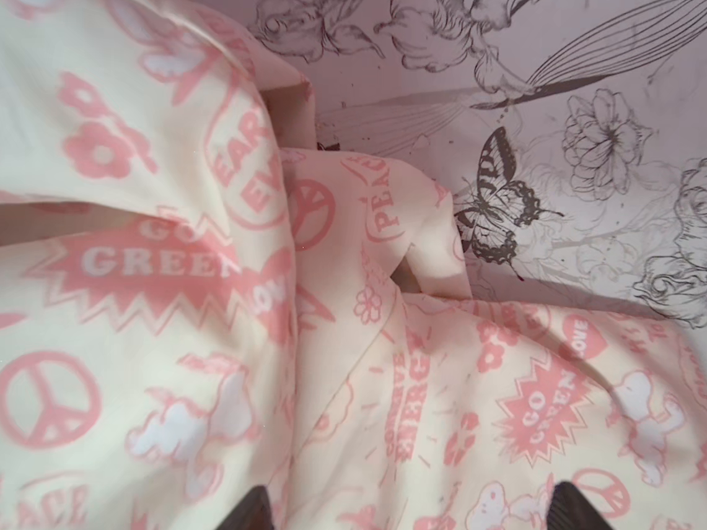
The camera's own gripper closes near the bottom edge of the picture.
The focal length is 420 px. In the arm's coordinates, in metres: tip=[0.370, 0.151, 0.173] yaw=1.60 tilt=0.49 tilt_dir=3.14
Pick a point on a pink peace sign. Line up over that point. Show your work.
Pink peace sign: pixel (47, 402)
Spot straight below the gripper: (410, 399)
Gap right in the picture ≈ -0.117 m
Gap up in the picture ≈ 0.012 m
Picture right, in the arm's axes = (cos(yaw), sin(yaw)) = (cos(1.60), sin(1.60)) = (-0.029, 1.000)
Picture up, in the arm's axes = (-sin(yaw), cos(yaw)) = (-1.000, -0.029)
Move = gap right × picture right + gap up × picture up = -0.117 × (-0.029, 1.000) + 0.012 × (-1.000, -0.029) = (-0.009, -0.117) m
New position = tip + move = (0.370, 0.151) + (-0.009, -0.117) = (0.361, 0.034) m
Distance to move = √((-0.009)² + (-0.117)²) = 0.117 m
Already lined up (within 0.02 m)? 0.117 ≥ 0.02, so no
